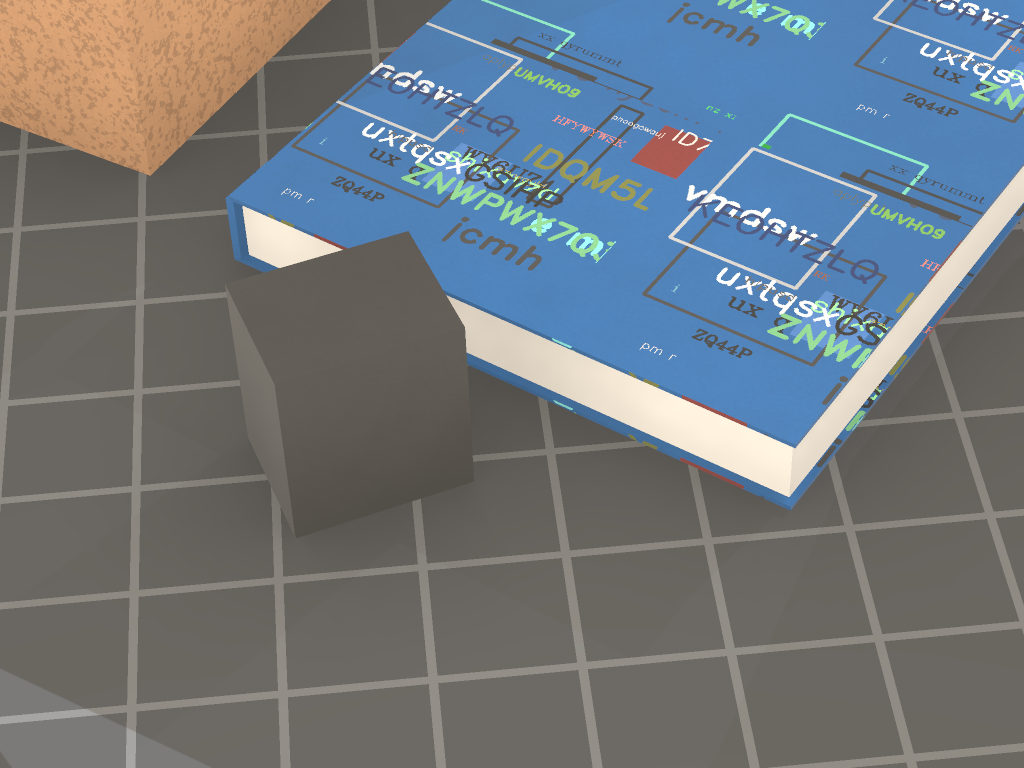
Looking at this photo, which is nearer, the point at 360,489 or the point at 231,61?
the point at 360,489

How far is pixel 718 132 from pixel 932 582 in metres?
0.116

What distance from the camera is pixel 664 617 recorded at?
441mm

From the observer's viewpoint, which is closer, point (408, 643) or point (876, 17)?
point (408, 643)

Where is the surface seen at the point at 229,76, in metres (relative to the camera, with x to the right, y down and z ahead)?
(-0.064, -0.070, 0.551)

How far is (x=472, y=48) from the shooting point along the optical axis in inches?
21.06

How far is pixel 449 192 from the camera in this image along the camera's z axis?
0.500 meters

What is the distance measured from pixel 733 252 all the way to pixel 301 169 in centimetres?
9.3

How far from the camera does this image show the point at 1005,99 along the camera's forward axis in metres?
0.517

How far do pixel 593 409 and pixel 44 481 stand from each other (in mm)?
107

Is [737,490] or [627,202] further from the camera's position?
[627,202]

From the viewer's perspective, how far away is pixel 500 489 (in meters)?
0.465

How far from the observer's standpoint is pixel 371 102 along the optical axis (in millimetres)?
522

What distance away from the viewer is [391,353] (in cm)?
43.5

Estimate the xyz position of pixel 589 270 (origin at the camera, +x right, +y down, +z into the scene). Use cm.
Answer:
(1.5, -2.2, 48.2)

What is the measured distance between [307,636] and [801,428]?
0.322 ft

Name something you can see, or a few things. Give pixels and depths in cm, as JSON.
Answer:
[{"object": "block", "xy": [353, 382], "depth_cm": 43.6}]

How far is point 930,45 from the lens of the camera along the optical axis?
0.531 m
